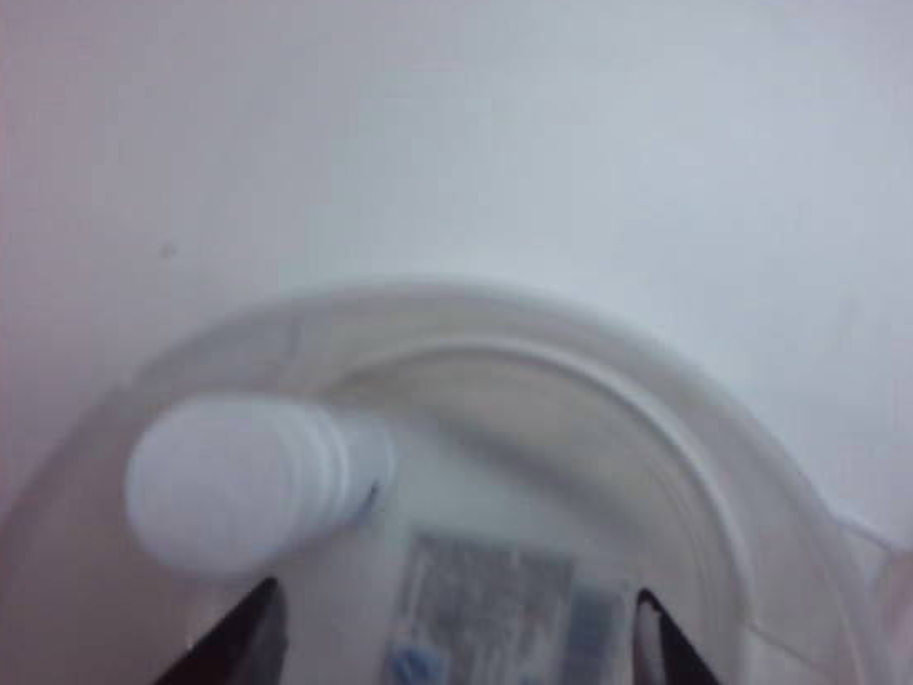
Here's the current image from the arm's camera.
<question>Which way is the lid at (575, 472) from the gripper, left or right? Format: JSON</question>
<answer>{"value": "right"}</answer>
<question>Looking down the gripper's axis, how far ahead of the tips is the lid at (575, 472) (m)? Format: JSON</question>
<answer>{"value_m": 0.075}</answer>
